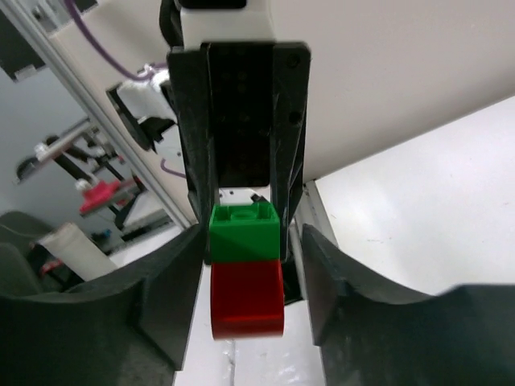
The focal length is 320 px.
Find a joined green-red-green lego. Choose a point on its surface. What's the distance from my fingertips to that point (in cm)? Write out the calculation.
Where the fingertips would meet: pixel (252, 231), depth ≈ 14.9 cm
Joined green-red-green lego: pixel (244, 231), depth ≈ 14.1 cm
Forward = object depth - fingertip depth = 14.1 - 14.9 = -0.8 cm
Right of the fingertips ≈ -0.3 cm
Down from the fingertips ≈ -0.1 cm
Straight-line distance = √(forward² + right² + down²) = √((-0.8)² + (-0.3)² + (-0.1)²) = 0.9 cm
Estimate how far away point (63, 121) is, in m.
2.221
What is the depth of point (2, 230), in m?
2.423
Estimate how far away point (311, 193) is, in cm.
76.9
